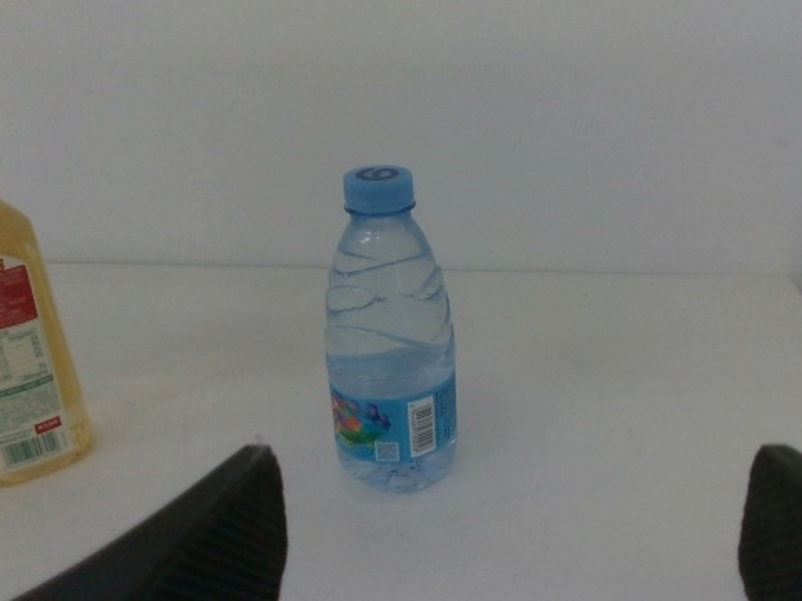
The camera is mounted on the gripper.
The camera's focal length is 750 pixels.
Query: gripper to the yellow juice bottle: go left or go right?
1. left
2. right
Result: 1
